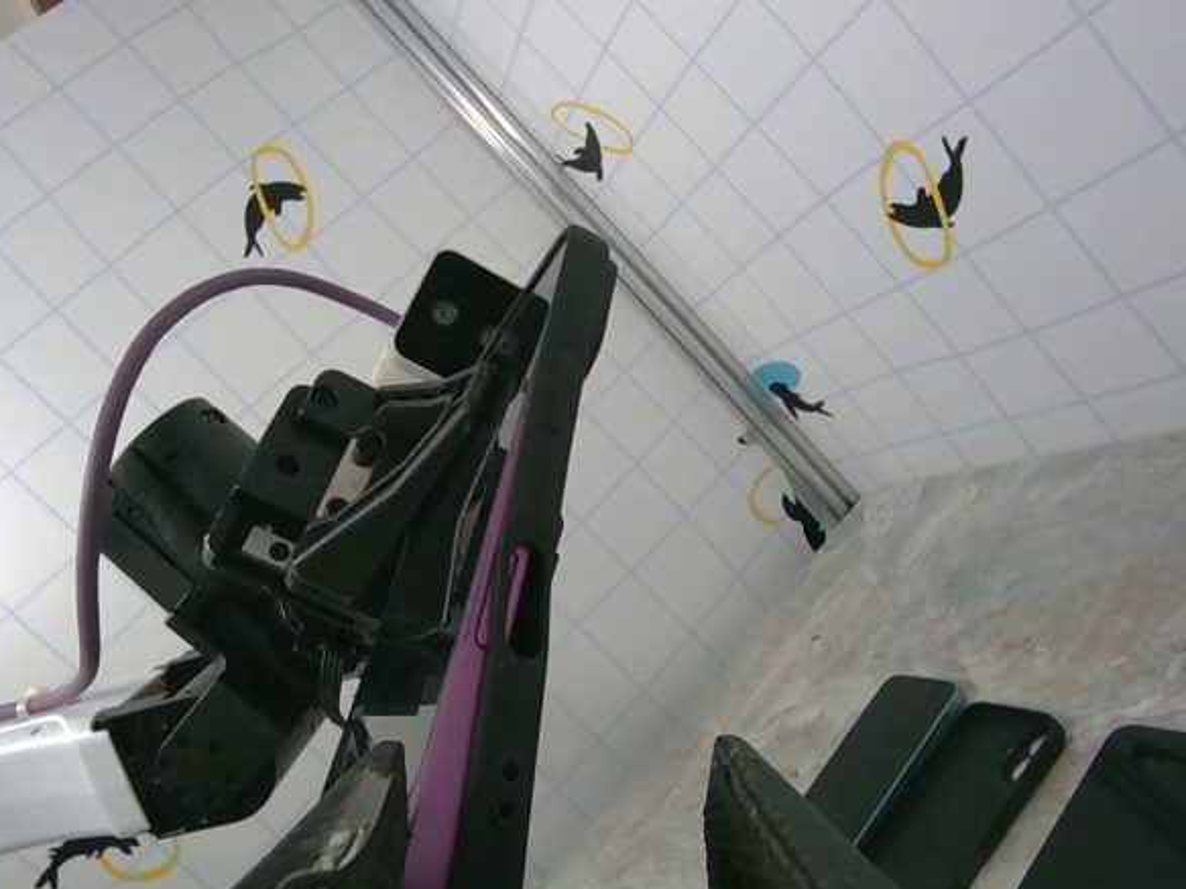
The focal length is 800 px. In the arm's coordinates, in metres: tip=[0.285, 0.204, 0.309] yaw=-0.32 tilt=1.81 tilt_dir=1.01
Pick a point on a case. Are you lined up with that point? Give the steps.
Case: at (489, 682)
Spot straight below the gripper: below the image
Offset right in the image: about -0.002 m
Offset up in the image: about 0.015 m
Image right, in the arm's axes = (cos(yaw), sin(yaw)) = (cos(-0.32), sin(-0.32)) = (0.949, -0.315)
Image up, in the arm's axes = (-sin(yaw), cos(yaw)) = (0.315, 0.949)
Move = offset right * image right + offset up * image up = -0.002 * (0.949, -0.315) + 0.015 * (0.315, 0.949) = (0.003, 0.015) m
New position = tip + move = (0.285, 0.204) + (0.003, 0.015) = (0.288, 0.219) m
Distance to move = sqrt(0.003^2 + 0.015^2) = 0.015 m
Lined up (within 0.02 m)? 0.015 < 0.02, so yes
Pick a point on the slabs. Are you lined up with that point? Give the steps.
Slabs: at (993, 784)
Spot straight below the gripper: below the image
Offset right in the image: about 0.059 m
Offset up in the image: about 0.326 m
Image right, in the arm's axes = (cos(yaw), sin(yaw)) = (cos(-0.32), sin(-0.32)) = (0.949, -0.315)
Image up, in the arm's axes = (-sin(yaw), cos(yaw)) = (0.315, 0.949)
Move = offset right * image right + offset up * image up = 0.059 * (0.949, -0.315) + 0.326 * (0.315, 0.949) = (0.159, 0.291) m
New position = tip + move = (0.285, 0.204) + (0.159, 0.291) = (0.444, 0.495) m
Distance to move = sqrt(0.159^2 + 0.291^2) = 0.332 m
Lined up (within 0.02 m)? 0.332 >= 0.02, so no
